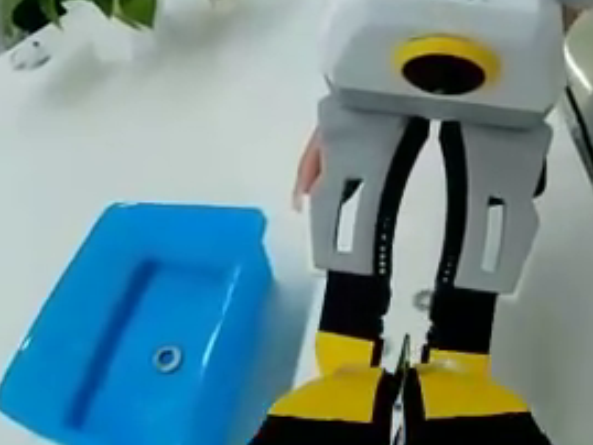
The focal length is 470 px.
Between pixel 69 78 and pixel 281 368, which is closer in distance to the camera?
pixel 281 368

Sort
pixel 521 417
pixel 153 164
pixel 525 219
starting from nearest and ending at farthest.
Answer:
pixel 521 417, pixel 525 219, pixel 153 164

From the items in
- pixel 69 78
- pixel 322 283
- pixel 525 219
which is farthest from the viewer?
pixel 69 78

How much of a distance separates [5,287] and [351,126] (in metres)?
0.341

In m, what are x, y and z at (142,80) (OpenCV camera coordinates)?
(-0.227, -0.193, 0.620)

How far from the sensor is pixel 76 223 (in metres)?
0.393

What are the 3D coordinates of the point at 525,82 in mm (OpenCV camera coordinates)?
(63, -39, 114)

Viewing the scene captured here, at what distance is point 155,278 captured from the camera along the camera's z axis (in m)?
0.324

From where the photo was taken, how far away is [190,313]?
29.5 cm

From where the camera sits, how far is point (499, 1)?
95 millimetres

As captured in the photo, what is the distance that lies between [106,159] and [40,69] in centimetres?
50.6

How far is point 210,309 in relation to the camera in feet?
0.968

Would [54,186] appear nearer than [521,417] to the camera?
No

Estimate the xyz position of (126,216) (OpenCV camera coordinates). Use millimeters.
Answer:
(-119, -1, 311)

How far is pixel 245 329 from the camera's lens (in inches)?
10.12

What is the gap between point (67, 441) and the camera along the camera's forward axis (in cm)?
18.2

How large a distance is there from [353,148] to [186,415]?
0.434ft

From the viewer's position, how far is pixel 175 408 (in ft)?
0.801

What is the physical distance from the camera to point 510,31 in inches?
3.88

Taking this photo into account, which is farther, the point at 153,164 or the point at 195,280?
the point at 153,164

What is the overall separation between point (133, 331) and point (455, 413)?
250 millimetres

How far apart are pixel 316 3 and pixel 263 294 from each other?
25.72 inches

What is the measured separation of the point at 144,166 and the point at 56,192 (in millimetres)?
104
